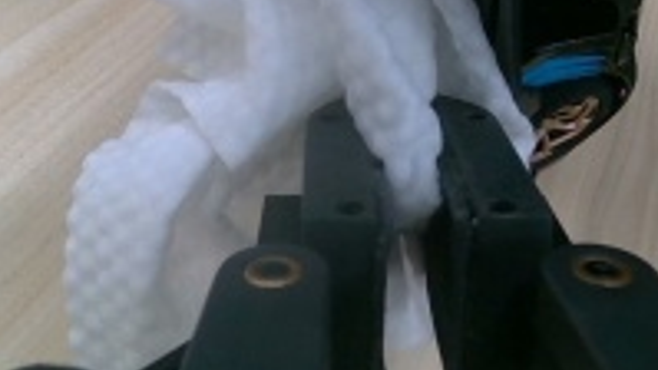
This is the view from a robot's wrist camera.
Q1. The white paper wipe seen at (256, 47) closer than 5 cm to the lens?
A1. No.

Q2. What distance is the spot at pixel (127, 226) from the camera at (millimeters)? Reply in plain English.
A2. The spot at pixel (127, 226) lies at roughly 101 mm from the camera.

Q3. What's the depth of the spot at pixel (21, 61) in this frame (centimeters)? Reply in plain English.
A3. In camera coordinates, the spot at pixel (21, 61) has a depth of 15.0 cm.

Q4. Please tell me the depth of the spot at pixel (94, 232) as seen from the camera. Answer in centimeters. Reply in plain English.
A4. The camera is separated from the spot at pixel (94, 232) by 10.2 cm.

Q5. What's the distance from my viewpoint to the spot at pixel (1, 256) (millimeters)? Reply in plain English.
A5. The spot at pixel (1, 256) sits 132 mm from the camera.

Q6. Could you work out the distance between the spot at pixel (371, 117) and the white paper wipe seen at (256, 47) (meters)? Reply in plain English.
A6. The vector from the spot at pixel (371, 117) to the white paper wipe seen at (256, 47) has a length of 0.020 m.

